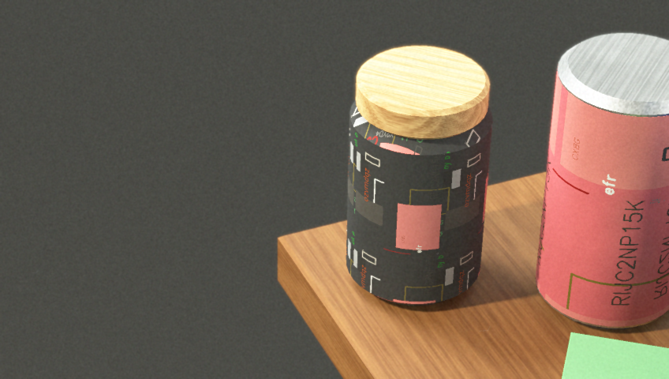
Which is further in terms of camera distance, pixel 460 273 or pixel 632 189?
pixel 460 273

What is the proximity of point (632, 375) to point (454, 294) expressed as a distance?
4.45 inches

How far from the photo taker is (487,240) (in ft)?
2.712

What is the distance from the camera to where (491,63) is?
7.357ft

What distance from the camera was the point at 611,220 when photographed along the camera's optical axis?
2.406ft

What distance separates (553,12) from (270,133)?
1.648ft

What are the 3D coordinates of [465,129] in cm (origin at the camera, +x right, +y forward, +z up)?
(5.7, 73.1, 2.6)

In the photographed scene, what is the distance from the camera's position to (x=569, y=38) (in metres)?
2.302

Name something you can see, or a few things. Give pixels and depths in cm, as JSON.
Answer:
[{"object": "jar", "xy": [418, 174], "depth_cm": 73.5}]

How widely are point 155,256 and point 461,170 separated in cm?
117.3

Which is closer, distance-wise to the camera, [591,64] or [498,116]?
[591,64]

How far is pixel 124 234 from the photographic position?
1.915 metres

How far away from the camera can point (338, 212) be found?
1956 mm

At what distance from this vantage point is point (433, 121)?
72.2 cm

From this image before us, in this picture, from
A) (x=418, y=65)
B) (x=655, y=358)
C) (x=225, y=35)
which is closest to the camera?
(x=655, y=358)

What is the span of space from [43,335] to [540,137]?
2.244 feet

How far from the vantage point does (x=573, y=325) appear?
0.774 m

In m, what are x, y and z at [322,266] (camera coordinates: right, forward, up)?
(-0.006, 0.807, -0.037)
